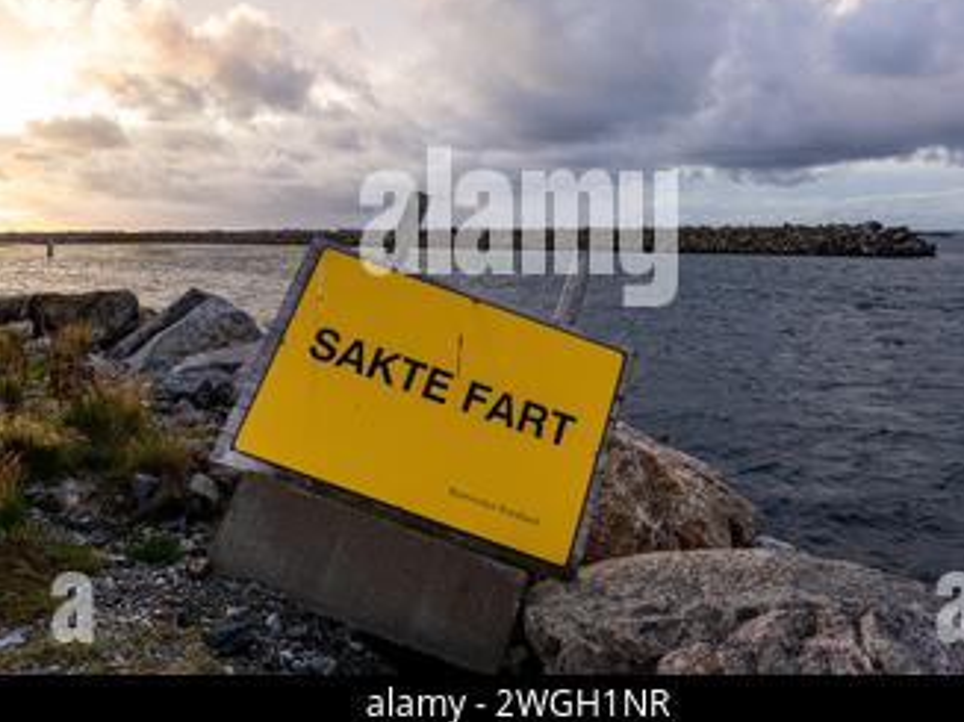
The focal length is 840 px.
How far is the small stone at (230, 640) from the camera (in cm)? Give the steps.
Edges: (206, 638), (254, 638)
True size ≈ 29.1 cm
Apparent size = 254 - 206 = 48 px
Distance = focal length × true size / apparent size = 840 × 29.1 / 48 = 509.2 cm
